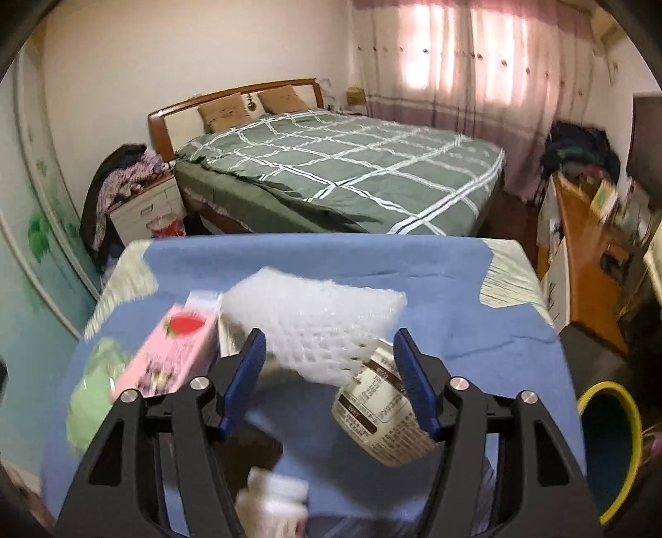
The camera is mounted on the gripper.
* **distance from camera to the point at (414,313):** 24 cm
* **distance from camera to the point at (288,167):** 110 cm
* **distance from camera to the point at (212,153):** 148 cm
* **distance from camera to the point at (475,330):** 22 cm
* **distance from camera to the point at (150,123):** 143 cm
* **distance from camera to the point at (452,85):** 197 cm
